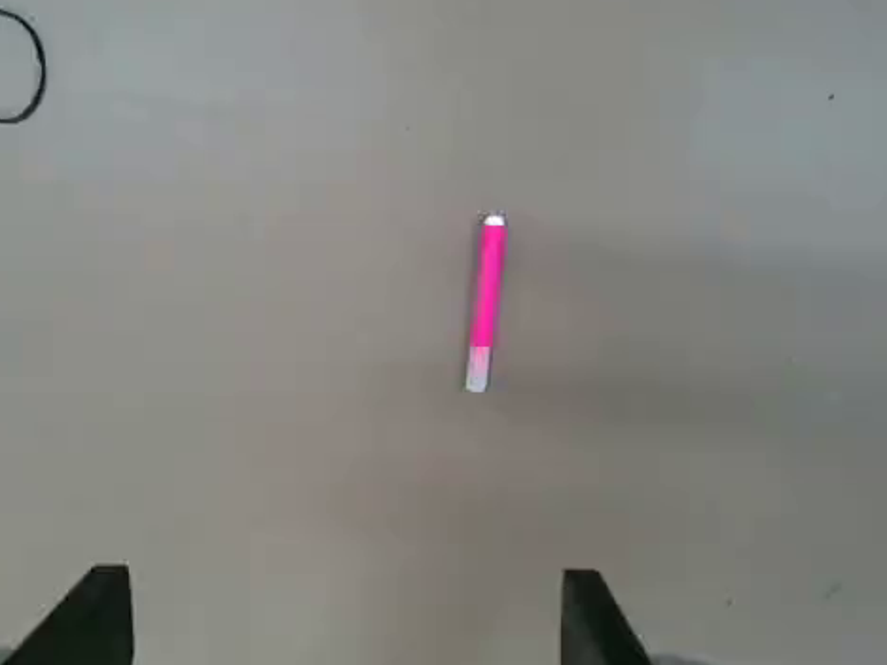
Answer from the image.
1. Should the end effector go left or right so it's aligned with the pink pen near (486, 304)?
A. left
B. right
B
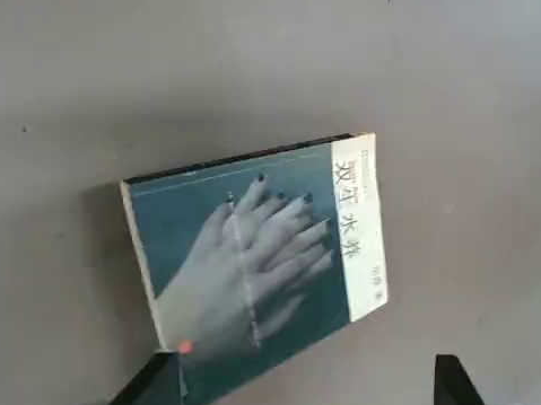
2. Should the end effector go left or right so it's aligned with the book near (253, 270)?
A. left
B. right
A
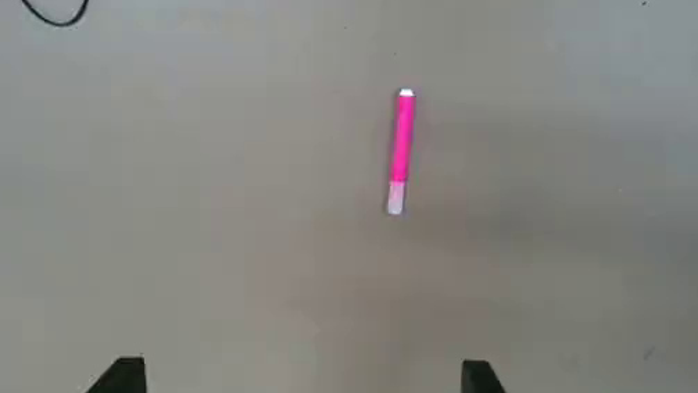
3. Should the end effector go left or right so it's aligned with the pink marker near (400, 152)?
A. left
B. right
B
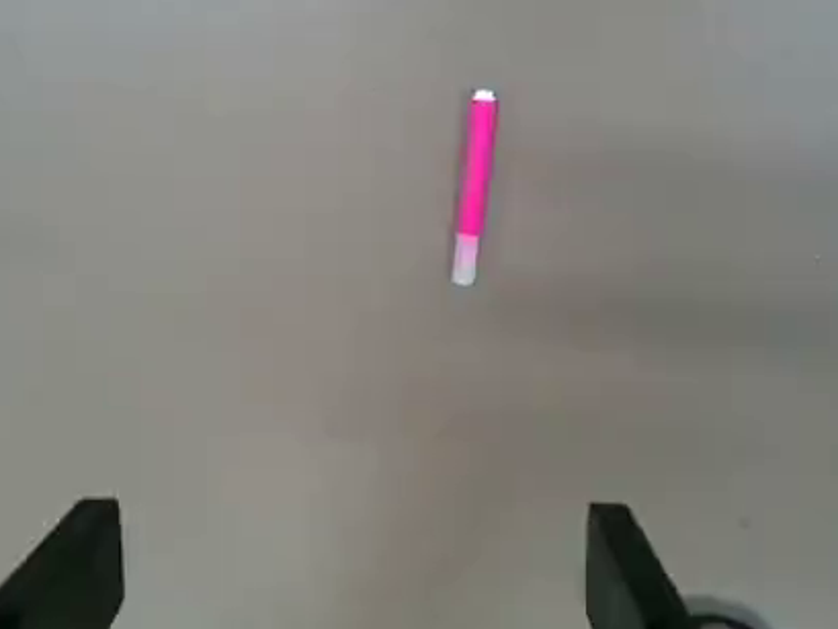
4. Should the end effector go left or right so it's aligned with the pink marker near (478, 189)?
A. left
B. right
B
